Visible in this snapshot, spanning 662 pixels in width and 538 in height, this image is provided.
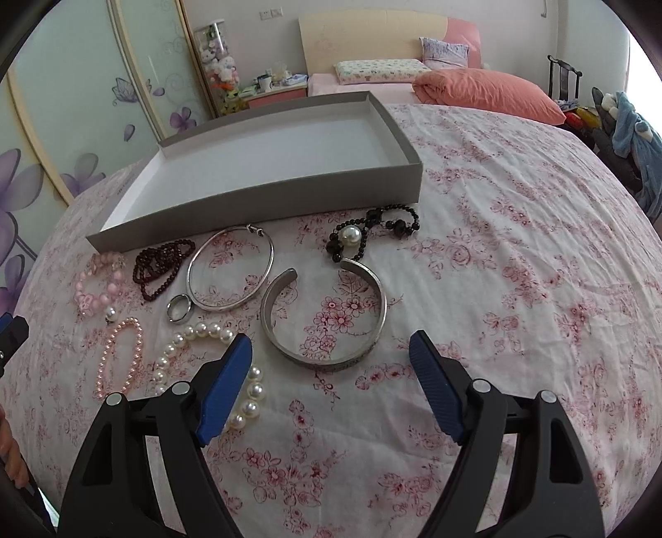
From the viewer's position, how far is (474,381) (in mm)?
69

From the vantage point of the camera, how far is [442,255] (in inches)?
5.88

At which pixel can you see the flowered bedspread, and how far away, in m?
(516, 214), 0.163 m

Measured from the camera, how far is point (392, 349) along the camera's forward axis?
120 mm

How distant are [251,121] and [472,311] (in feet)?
1.103

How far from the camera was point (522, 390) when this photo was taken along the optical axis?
0.304 feet

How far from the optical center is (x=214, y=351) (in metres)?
0.129

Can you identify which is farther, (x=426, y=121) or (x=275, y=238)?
(x=426, y=121)

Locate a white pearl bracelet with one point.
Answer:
(207, 361)

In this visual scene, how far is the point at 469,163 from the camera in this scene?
207 millimetres

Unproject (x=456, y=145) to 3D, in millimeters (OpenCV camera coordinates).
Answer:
(136, -133, 229)

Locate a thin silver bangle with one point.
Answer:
(231, 268)

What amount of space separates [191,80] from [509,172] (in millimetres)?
2192

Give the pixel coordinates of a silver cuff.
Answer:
[327, 318]

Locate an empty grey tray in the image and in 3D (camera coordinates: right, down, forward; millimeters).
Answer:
[264, 194], at (-44, -50, 162)

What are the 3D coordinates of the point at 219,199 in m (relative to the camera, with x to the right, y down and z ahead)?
(-0.076, -0.048, 0.160)

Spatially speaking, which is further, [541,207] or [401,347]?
[541,207]

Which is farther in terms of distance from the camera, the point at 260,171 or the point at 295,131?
the point at 295,131

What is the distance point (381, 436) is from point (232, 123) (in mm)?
375

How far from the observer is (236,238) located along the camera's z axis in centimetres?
18.0

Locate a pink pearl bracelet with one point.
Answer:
(120, 355)

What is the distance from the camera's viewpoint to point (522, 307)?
0.119 metres

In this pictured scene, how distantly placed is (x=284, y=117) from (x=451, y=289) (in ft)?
0.968
